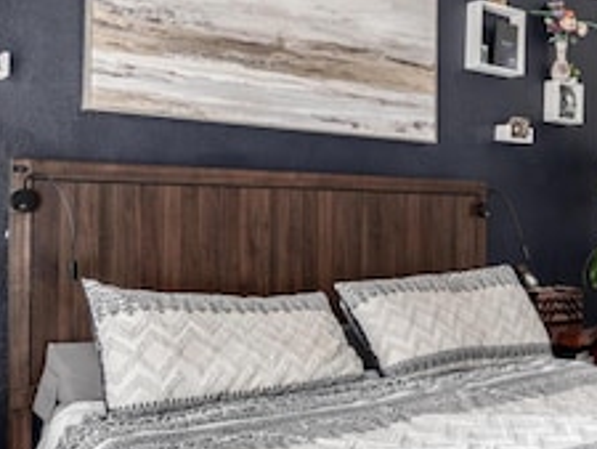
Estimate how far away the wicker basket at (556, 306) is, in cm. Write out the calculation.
Edge pixels: (530, 297), (584, 297)
Real size ≈ 25.8 cm
Apparent size = 584 - 530 = 54 px
Focal length ≈ 800 px
Depth = focal length × real size / apparent size = 800 × 25.8 / 54 = 382.2 cm
